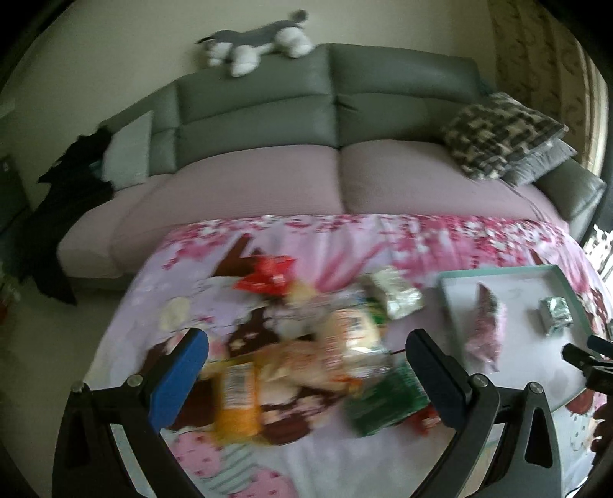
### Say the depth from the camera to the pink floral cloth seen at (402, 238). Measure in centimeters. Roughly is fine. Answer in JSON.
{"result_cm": 39}

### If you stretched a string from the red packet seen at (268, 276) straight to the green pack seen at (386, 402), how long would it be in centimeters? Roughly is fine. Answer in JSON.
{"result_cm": 20}

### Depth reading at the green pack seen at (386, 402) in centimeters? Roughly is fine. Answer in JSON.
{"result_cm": 18}

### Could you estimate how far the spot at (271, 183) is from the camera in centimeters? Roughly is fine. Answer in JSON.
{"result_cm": 62}

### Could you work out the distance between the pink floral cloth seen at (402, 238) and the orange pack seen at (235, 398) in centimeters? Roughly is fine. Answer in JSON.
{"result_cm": 35}

